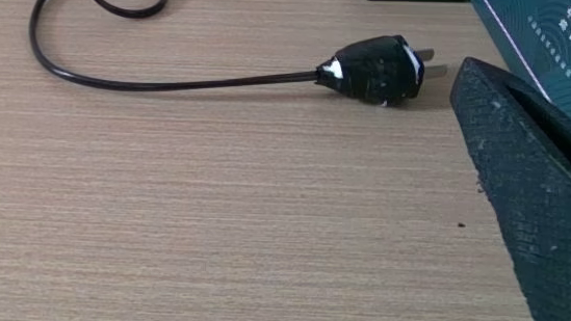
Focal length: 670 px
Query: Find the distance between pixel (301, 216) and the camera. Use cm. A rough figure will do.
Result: Roughly 26 cm.
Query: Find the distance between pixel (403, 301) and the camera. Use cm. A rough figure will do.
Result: Roughly 24 cm.
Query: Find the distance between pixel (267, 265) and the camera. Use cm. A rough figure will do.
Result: Roughly 24 cm.
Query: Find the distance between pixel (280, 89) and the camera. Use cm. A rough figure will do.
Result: Roughly 32 cm.
